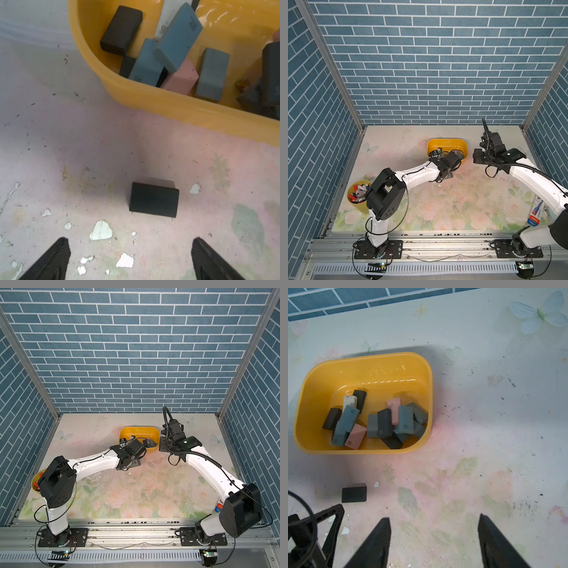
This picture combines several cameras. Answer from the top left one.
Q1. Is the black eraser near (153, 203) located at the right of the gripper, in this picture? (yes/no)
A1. yes

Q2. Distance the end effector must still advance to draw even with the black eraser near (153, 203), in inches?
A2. 1.8 inches

